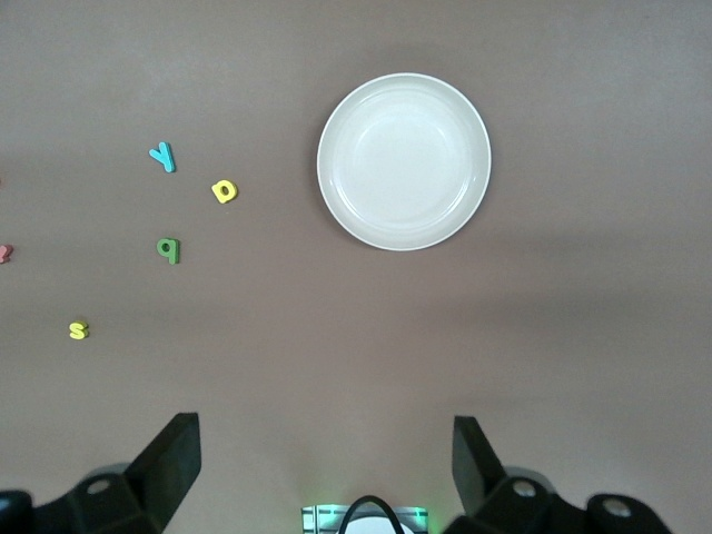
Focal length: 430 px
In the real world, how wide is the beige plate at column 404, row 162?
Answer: I'd estimate 19.9 centimeters.
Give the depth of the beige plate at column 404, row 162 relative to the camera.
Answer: The depth is 50.8 centimeters.
